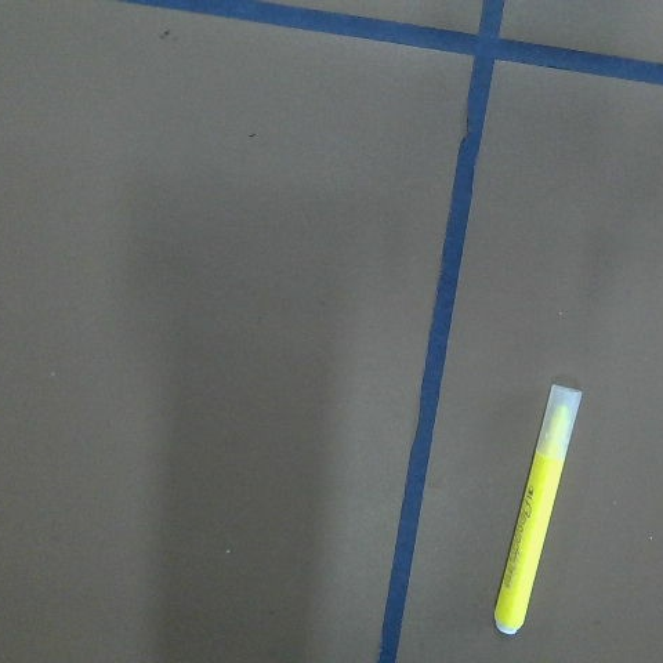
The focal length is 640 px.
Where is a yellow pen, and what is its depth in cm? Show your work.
Pixel: (536, 522)
Endpoints: (504, 632), (567, 388)
Size in pixels = √((567 - 504)² + (632 - 388)²) = 252 px
Actual size ≈ 13.5 cm
Distance from the camera = focal length · actual size / size in pixels = 640 · 13.5 / 252 = 34.3 cm
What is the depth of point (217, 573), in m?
0.34
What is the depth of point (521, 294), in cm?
32.6
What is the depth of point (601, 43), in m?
0.31
